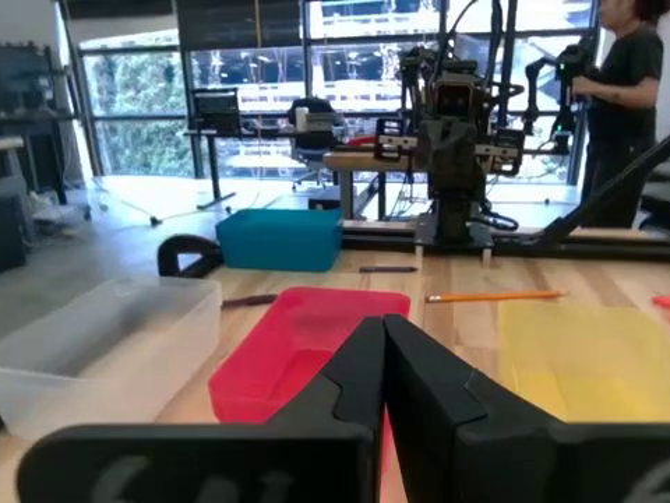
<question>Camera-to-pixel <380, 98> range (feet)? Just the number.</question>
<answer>12.8</answer>
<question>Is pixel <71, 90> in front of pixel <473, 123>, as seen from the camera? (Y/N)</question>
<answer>N</answer>
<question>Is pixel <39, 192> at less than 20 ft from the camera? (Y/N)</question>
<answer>Y</answer>
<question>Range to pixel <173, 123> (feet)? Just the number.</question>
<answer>14.0</answer>
